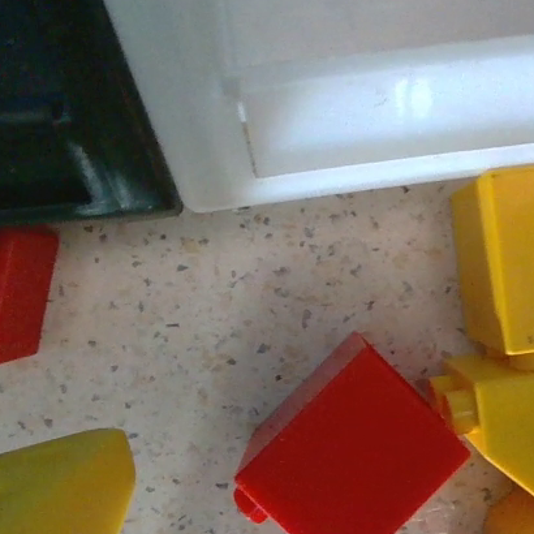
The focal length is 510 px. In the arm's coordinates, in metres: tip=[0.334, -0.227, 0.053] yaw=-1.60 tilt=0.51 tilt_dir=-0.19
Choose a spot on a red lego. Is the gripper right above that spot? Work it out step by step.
Red lego: at (356, 451)
Going straight down, the gripper lands at: (345, 442)
Error right in the image ≈ 0.002 m
Error up in the image ≈ -0.002 m
Image right, in the arm's axes = (cos(yaw), sin(yaw)) = (cos(-1.60), sin(-1.60)) = (-0.029, -1.000)
Image up, in the arm's axes = (-sin(yaw), cos(yaw)) = (1.000, -0.029)
Move = error right × image right + error up × image up = 0.002 × (-0.029, -1.000) + (-0.002) × (1.000, -0.029) = (-0.002, -0.002) m
Goal = tip + move = (0.334, -0.227) + (-0.002, -0.002) = (0.332, -0.229) m
Distance to move = √((-0.002)² + (-0.002)²) = 0.003 m
Lined up (within 0.02 m)? 0.003 < 0.02, so yes
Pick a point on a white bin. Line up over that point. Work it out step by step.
White bin: at (295, 77)
Going straight down, the gripper lands at: (345, 442)
Error right in the image ≈ -0.010 m
Error up in the image ≈ 0.070 m
Image right, in the arm's axes = (cos(yaw), sin(yaw)) = (cos(-1.60), sin(-1.60)) = (-0.029, -1.000)
Image up, in the arm's axes = (-sin(yaw), cos(yaw)) = (1.000, -0.029)
Move = error right × image right + error up × image up = -0.010 × (-0.029, -1.000) + 0.070 × (1.000, -0.029) = (0.070, 0.008) m
Goal = tip + move = (0.334, -0.227) + (0.070, 0.008) = (0.404, -0.219) m
Distance to move = √(0.070² + 0.008²) = 0.070 m
Lined up before the move (within 0.02 m)? 0.070 ≥ 0.02, so no
